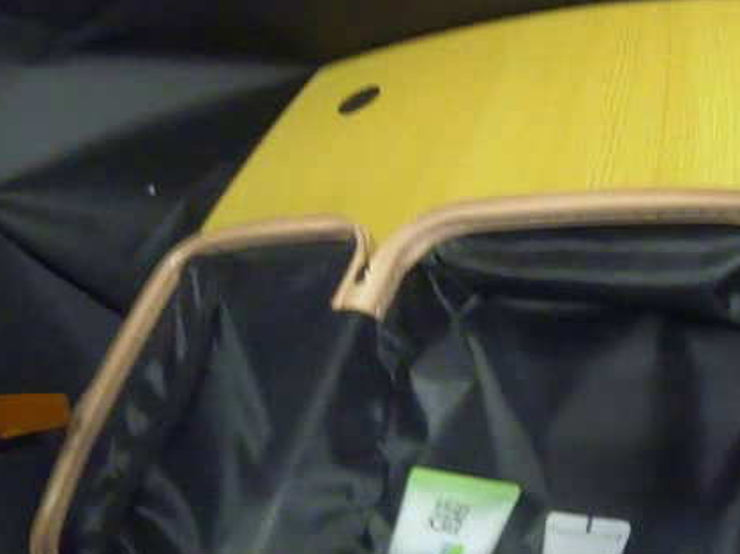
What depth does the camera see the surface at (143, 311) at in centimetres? Roughly 39.7 centimetres
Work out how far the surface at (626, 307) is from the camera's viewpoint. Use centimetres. Roughly 25.8 centimetres
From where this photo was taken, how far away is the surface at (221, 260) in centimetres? Roughly 40.1 centimetres
